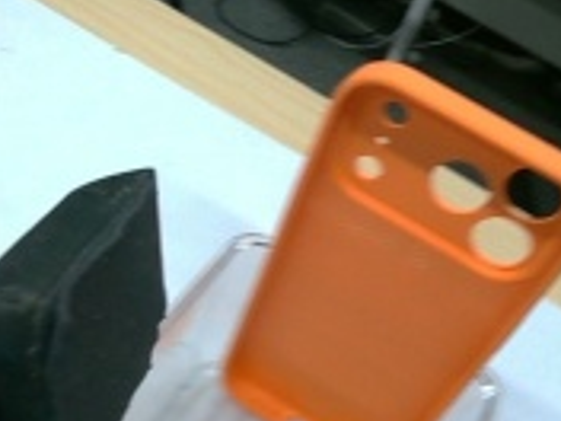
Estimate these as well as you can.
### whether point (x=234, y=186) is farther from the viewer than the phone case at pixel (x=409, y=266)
Yes.

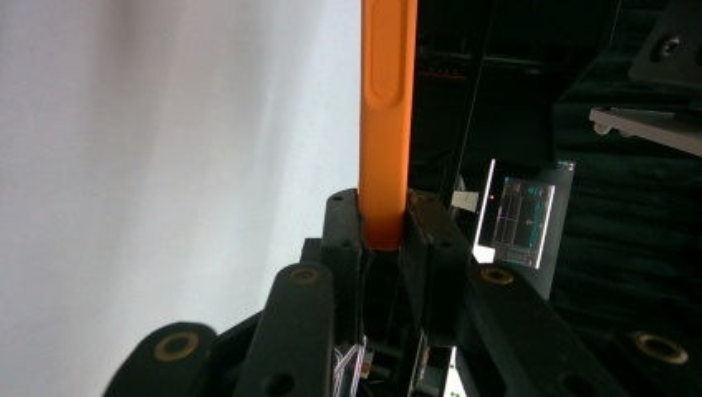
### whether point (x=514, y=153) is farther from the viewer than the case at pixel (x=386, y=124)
Yes.

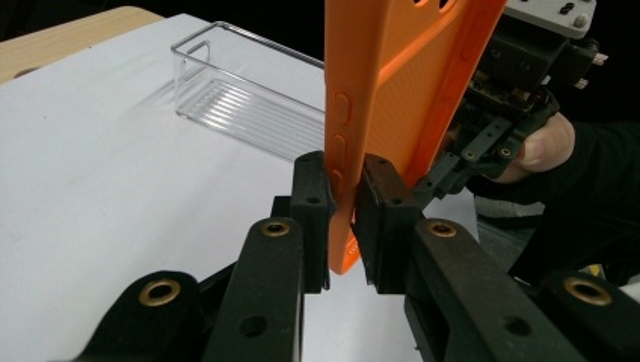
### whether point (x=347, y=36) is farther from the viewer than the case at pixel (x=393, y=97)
No.

